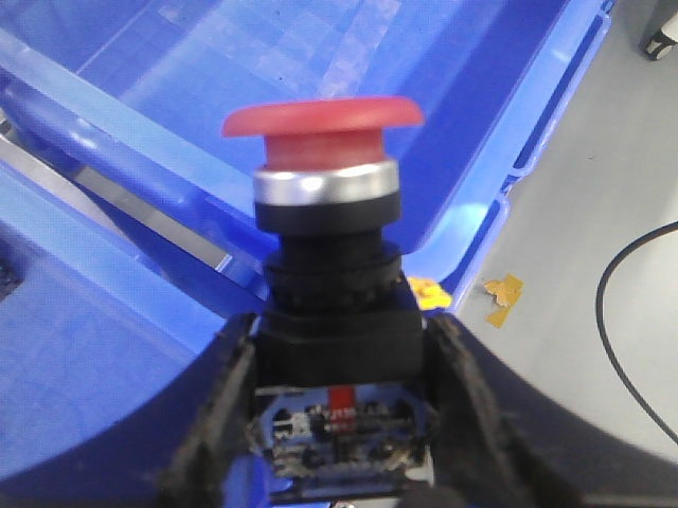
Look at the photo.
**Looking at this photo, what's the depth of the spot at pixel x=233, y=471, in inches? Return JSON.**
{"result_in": 3}

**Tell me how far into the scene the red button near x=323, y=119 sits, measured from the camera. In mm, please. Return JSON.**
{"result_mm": 96}

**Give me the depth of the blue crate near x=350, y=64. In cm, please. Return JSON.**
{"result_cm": 44}

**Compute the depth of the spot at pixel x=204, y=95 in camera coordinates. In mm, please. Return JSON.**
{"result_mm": 416}

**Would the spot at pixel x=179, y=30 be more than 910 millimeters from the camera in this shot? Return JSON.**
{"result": false}

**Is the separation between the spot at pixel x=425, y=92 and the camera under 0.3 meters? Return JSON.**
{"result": false}

